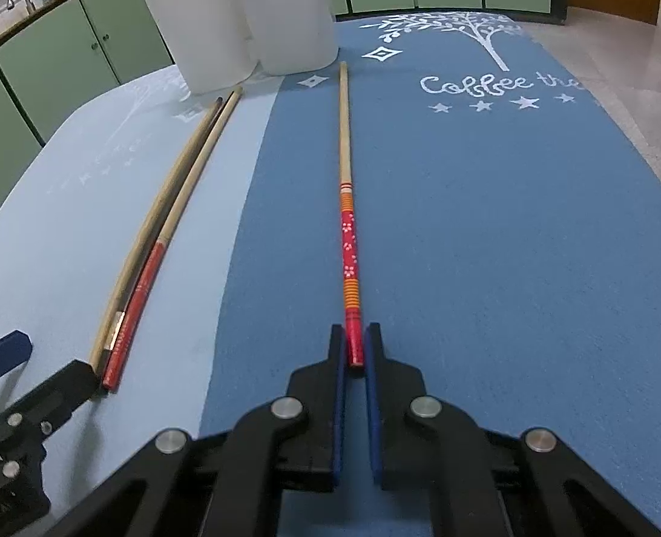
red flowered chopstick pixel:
(347, 214)
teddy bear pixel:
No teddy bear visible.
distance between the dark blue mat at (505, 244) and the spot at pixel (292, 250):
9.1 cm.
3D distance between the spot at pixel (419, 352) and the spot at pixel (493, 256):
5.0 cm.
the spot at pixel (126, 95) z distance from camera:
36.0 cm.
